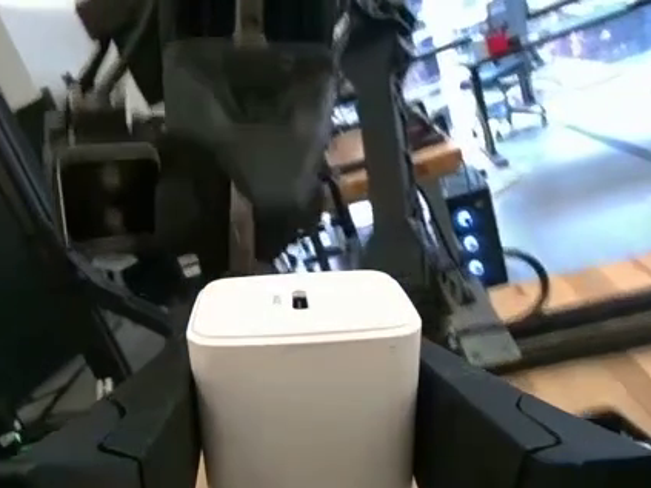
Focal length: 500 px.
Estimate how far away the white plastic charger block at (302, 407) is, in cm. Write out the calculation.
True size ≈ 3.5 cm
Opposite edges: (200, 412), (414, 403)
Size in pixels = √((414 - 200)² + (412 - 403)²) = 214 px
Depth = focal length · true size / size in pixels = 500 · 3.5 / 214 = 8.2 cm
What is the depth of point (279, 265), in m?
0.215
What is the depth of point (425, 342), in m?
0.097
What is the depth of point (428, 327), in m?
0.508
